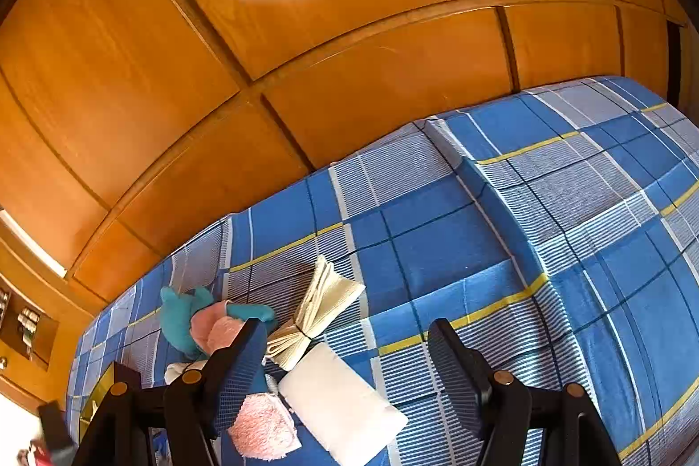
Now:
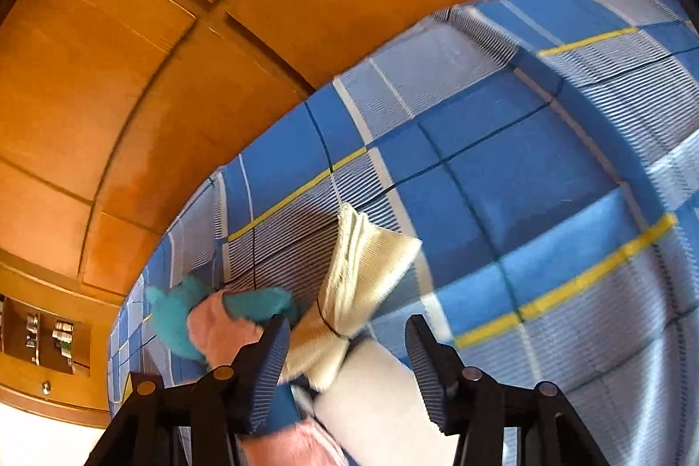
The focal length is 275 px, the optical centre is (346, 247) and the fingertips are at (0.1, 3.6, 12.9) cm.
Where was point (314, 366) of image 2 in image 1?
[285, 354]
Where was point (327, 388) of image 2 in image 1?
[290, 371]
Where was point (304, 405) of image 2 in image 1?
[271, 385]
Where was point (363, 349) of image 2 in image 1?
[318, 347]
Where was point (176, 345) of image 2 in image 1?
[176, 337]
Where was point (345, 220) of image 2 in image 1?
[319, 265]
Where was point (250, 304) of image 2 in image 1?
[246, 312]
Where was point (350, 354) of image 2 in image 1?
[309, 350]
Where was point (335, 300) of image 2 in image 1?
[305, 313]
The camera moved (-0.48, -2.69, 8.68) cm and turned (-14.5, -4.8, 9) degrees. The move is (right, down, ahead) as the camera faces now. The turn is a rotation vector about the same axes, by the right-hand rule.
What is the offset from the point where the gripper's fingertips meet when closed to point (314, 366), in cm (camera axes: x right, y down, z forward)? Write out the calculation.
Match in image 1: (285, 354)
Lens distortion: small
With the camera's turn undone = (285, 354) rotated by (14.5, 4.8, -9) degrees = (323, 285)
Disparity in y = 285 − 366 = -81 px
Pixels from centre = 285 − 247 = 38 px
Depth = (focal length × move down − pixels from centre × move ahead) / disparity = (275 × (-2.69) − 38 × 8.68) / (-81) = (-739.75 − 329.84) / (-81) = -1069.59 / (-81) = 13.2 cm
Right of the camera ≈ -1.7 cm
Down from the camera ≈ 6.2 cm
Offset = (right, down, depth) − fingertips = (-1.7, 6.2, 13.2) − (0.1, 3.6, 12.9) = (-1.8, 2.6, 0.3) cm
Between the fingers? no
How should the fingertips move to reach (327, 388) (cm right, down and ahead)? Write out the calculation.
Match in image 1: (290, 371)
Lens distortion: large, but it has little effect on this depth
With the camera's turn undone = (290, 371) rotated by (14.5, 4.8, -9) degrees = (330, 298)
Disparity in y = 298 − 388 = -90 px
Pixels from centre = 298 − 247 = 51 px
Depth = (focal length × move down − pixels from centre × move ahead) / disparity = (275 × (-2.69) − 51 × 8.68) / (-90) = (-739.75 − 442.68) / (-90) = -1182.43 / (-90) = 13.1 cm
Right of the camera ≈ -1.0 cm
Down from the camera ≈ 7.5 cm
Offset = (right, down, depth) − fingertips = (-1.0, 7.5, 13.1) − (0.1, 3.6, 12.9) = (-1.1, 3.9, 0.2) cm
Between the fingers? no
